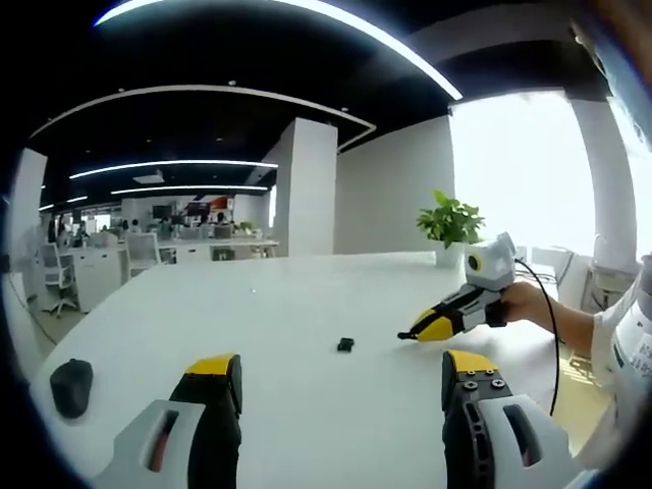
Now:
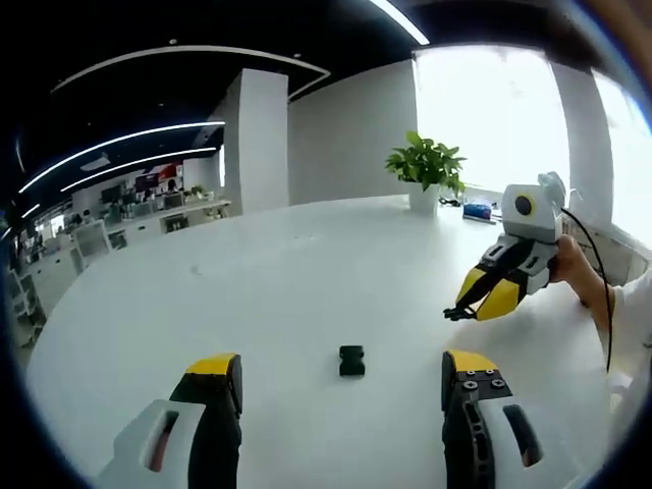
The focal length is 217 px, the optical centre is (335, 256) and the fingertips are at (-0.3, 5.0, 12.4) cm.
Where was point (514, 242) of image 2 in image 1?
[471, 290]
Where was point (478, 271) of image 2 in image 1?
[431, 310]
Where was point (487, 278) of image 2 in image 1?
[434, 315]
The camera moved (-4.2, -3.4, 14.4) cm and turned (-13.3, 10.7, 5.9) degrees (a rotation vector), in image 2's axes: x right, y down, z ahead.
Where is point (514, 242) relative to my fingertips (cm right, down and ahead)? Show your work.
In image 1: (471, 290)
Lens distortion: too large to triangulate
Depth ≈ 16.6 cm
Right of the camera ≈ 18.5 cm
Down from the camera ≈ -1.4 cm
From the fingertips = (right, down, depth) - fingertips = (18.5, -1.4, 16.6) - (-0.3, 5.0, 12.4) = (18.8, -6.4, 4.2) cm
Is that point where the fingertips would close? no
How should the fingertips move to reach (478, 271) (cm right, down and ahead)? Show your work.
In image 1: (431, 310)
Lens distortion: too large to triangulate
Depth ≈ 17.3 cm
Right of the camera ≈ 13.5 cm
Down from the camera ≈ 1.4 cm
From the fingertips = (right, down, depth) - fingertips = (13.5, 1.4, 17.3) - (-0.3, 5.0, 12.4) = (13.8, -3.6, 4.9) cm
Is that point where the fingertips would close? no
